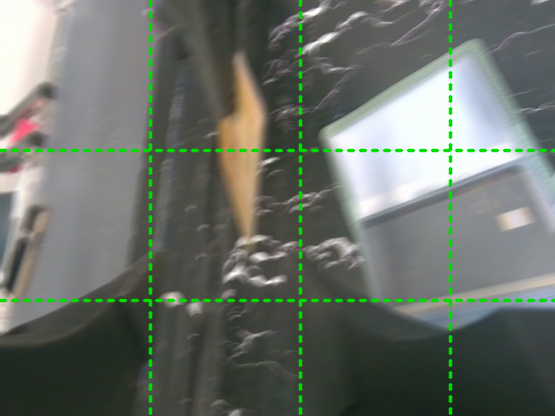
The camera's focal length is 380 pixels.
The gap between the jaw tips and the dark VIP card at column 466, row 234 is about 13.1 cm.
